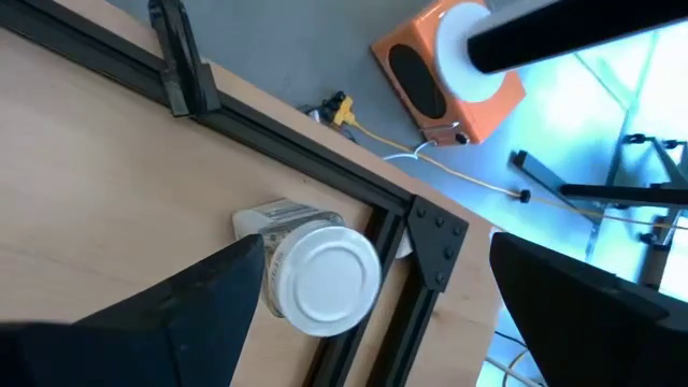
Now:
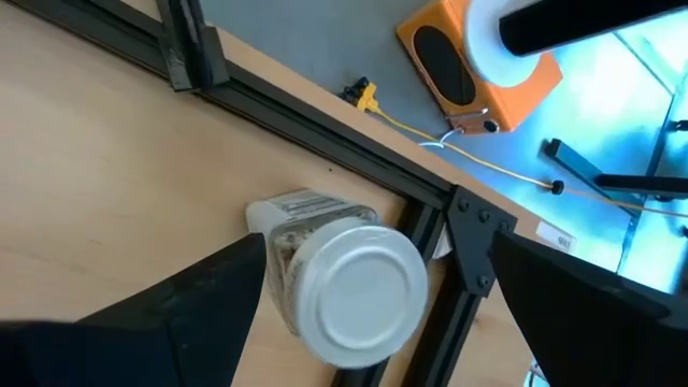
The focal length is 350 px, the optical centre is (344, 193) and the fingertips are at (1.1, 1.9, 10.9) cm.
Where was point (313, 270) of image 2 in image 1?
[290, 260]
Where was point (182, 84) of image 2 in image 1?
[180, 111]
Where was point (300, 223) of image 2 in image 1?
[281, 225]
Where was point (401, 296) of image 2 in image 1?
[359, 280]
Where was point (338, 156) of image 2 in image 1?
[311, 170]
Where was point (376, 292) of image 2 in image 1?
[340, 278]
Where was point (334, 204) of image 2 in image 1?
[308, 211]
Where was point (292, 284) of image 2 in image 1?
[274, 271]
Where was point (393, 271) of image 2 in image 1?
[352, 261]
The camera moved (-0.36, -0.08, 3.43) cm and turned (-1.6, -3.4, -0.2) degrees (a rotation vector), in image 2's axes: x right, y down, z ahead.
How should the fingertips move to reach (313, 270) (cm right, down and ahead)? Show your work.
In image 1: (290, 260)
Lens distortion: small
Corrected for the turn = (290, 260) rotated by (1.6, 3.4, 0.2) degrees = (311, 249)
Disparity in y = 249 - 270 = -21 px
Pixels from centre = 249 - 193 = 56 px
Depth = (focal length * move down - pixels from centre * move ahead) / disparity = (350 * (-0.08) - 56 * 3.43) / (-21) = (-28 - 192.08) / (-21) = -220.08 / (-21) = 10.5 cm
Right of the camera = (x - centre x) * depth / focal length = (313 - 344) * 10.5 / 350 = -0.9 cm
Down from the camera = (y - centre y) * depth / focal length = (270 - 193) * 10.5 / 350 = 2.3 cm
Offset = (right, down, depth) - fingertips = (-0.9, 2.3, 10.5) - (1.1, 1.9, 10.9) = (-2.0, 0.4, -0.4) cm
Between the fingers? yes
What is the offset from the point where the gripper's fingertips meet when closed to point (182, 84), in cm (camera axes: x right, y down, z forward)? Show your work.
In image 1: (180, 111)
Lens distortion: small
Corrected for the turn = (180, 111) rotated by (1.6, 3.4, 0.2) degrees = (204, 102)
Disparity in x = 204 - 182 = 22 px
Pixels from centre = 204 - 344 = -140 px
Depth = (focal length * move right - pixels from centre * move ahead) / disparity = (350 * (-0.36) - (-140) * 3.43) / 22 = (-126 - (-480.2)) / 22 = 354.2 / 22 = 16.1 cm
Right of the camera = (x - centre x) * depth / focal length = (182 - 344) * 16.1 / 350 = -7.5 cm
Down from the camera = (y - centre y) * depth / focal length = (84 - 193) * 16.1 / 350 = -5.0 cm
Offset = (right, down, depth) - fingertips = (-7.5, -5.0, 16.1) - (1.1, 1.9, 10.9) = (-8.6, -6.9, 5.2) cm
Between the fingers? no
